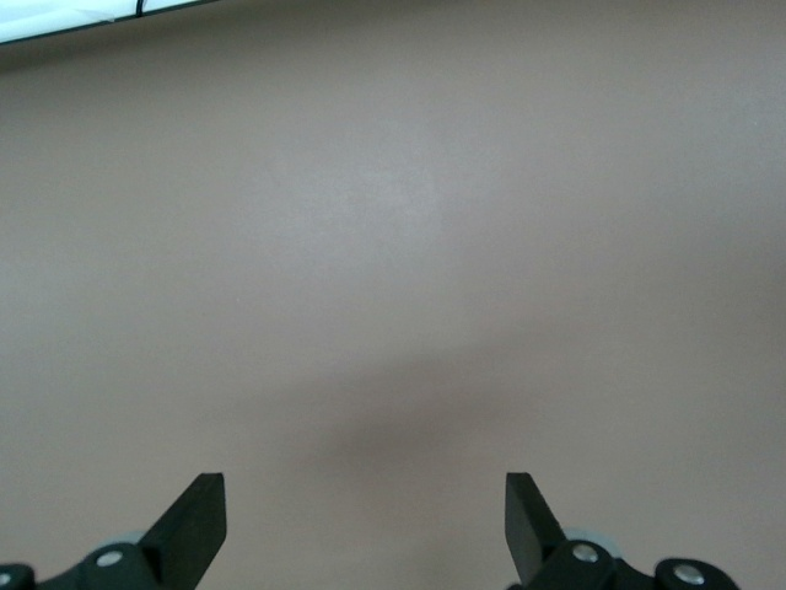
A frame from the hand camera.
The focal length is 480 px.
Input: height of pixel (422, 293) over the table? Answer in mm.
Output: around 0 mm
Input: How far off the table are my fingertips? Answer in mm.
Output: around 438 mm
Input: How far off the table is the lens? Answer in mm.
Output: around 597 mm
